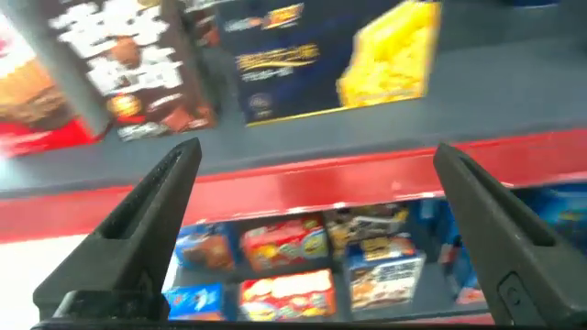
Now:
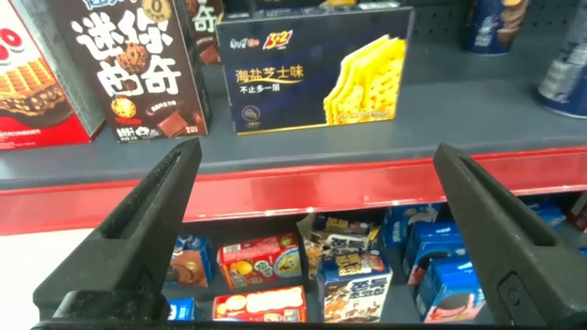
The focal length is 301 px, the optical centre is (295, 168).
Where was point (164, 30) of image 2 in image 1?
[158, 15]
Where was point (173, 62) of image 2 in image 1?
[172, 51]
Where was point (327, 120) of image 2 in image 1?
[345, 104]
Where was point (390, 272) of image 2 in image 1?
[420, 256]
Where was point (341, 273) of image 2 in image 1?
[368, 258]
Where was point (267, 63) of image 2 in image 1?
[273, 44]
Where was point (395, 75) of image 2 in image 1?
[423, 46]
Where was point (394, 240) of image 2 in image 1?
[424, 217]
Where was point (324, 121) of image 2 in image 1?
[341, 105]
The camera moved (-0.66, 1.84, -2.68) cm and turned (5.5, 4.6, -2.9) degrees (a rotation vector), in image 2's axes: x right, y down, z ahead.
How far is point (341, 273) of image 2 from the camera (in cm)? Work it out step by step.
Same point in image 1: (368, 258)
Lens distortion: small
With the camera's turn undone = (368, 258) rotated by (-5.5, -4.6, 2.9) degrees = (339, 292)
Disparity in y = 292 − 273 = 19 px
Pixels from centre = 292 − 168 = 124 px
Depth = (focal length × move down − pixels from centre × move ahead) ÷ disparity = (301 × 1.84 − 124 × (-2.68)) ÷ 19 = (553.84 − (-332.32)) ÷ 19 = 886.16 ÷ 19 = 46.6 cm
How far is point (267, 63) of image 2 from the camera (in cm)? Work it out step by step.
Same point in image 1: (273, 44)
Lens distortion: small
With the camera's turn undone = (273, 44) rotated by (-5.5, -4.6, 2.9) degrees = (255, 74)
Disparity in x = 255 − 267 = -12 px
Pixels from centre = 255 − 295 = -40 px
Depth = (focal length × move right − pixels from centre × move ahead) ÷ disparity = (301 × (-0.66) − (-40) × (-2.68)) ÷ (-12) = (-198.66 − 107.2) ÷ (-12) = -305.86 ÷ (-12) = 25.5 cm
